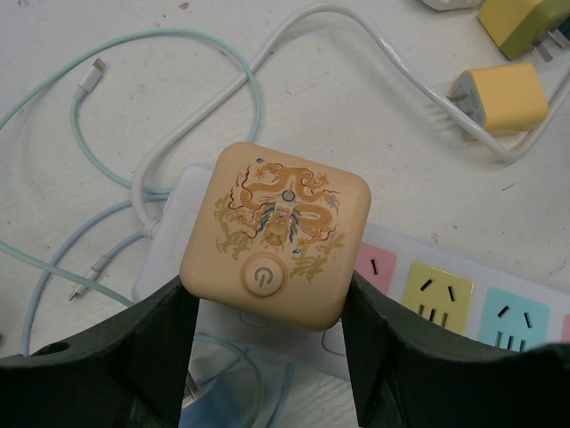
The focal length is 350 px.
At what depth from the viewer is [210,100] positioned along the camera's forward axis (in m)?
0.221

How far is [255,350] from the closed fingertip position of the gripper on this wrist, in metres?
0.066

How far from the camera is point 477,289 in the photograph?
0.174m

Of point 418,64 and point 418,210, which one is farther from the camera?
point 418,64

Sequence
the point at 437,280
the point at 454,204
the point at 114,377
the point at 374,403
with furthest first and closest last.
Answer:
the point at 454,204
the point at 437,280
the point at 374,403
the point at 114,377

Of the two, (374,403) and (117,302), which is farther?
(117,302)

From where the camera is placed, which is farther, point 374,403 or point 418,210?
point 418,210

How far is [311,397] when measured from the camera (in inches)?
7.42

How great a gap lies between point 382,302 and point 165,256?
0.106 meters

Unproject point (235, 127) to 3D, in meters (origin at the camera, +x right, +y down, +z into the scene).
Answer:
(-0.035, -0.057, 0.221)

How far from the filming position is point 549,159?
0.232m

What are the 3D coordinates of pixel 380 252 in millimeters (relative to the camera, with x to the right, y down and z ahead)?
(45, 18, 174)

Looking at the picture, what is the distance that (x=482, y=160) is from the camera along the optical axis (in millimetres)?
228

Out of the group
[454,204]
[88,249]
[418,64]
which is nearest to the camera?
[88,249]

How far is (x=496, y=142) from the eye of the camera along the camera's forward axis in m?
0.209

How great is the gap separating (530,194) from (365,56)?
14.4cm

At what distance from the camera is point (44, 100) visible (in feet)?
0.710

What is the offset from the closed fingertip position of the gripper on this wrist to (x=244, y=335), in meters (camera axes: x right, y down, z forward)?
(-0.014, 0.031, 0.014)

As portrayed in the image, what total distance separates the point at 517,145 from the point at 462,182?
0.160 ft

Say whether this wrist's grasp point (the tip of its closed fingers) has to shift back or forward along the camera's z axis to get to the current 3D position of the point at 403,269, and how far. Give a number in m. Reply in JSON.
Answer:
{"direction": "forward", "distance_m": 0.025}

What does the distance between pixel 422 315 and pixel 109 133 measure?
209mm

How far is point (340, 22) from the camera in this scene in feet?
0.802

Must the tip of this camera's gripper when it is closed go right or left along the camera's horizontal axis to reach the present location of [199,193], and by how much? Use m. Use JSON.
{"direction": "left", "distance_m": 0.037}

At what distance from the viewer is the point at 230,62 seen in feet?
0.759

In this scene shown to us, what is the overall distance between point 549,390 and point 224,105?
220mm

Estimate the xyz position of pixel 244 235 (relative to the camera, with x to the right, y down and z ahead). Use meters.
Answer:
(-0.015, 0.006, 0.112)

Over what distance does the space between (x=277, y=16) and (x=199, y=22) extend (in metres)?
0.054
